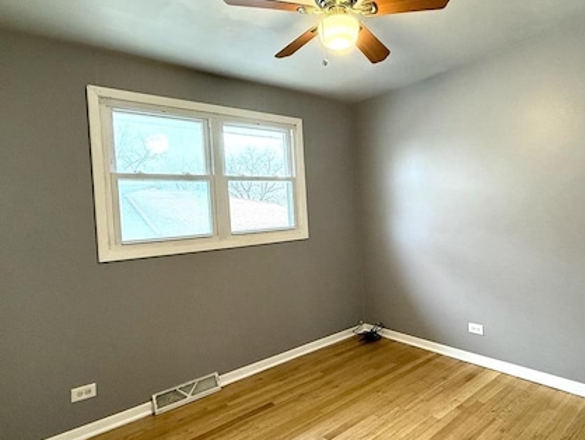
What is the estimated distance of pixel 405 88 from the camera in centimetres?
335

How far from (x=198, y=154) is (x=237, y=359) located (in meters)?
1.77

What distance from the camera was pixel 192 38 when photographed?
97.4 inches

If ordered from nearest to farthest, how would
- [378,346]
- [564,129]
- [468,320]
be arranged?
[564,129]
[468,320]
[378,346]

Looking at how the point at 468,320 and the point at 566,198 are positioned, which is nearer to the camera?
the point at 566,198

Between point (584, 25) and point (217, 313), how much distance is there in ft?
11.3

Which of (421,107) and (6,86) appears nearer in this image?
(6,86)

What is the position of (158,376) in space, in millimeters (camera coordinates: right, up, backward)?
(-952, -1160, -2836)

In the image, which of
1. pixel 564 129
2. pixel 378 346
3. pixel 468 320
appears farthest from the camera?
pixel 378 346

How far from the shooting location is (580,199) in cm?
217

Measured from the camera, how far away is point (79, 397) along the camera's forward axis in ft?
8.43

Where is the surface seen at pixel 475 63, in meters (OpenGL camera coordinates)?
(1.55, 1.31, -2.73)

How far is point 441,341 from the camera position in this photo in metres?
3.18

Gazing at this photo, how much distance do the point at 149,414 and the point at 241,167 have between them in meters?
2.04

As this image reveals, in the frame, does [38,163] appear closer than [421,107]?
Yes

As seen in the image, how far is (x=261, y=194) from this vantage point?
11.3 feet

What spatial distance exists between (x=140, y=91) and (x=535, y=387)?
12.1 feet

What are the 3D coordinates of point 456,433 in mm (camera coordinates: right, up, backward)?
(1031, -1322, -2061)

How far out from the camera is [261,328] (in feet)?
10.8

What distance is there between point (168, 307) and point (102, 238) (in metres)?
0.68

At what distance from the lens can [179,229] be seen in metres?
3.01

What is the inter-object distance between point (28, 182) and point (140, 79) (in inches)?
40.0

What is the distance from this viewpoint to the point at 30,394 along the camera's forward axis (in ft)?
8.01
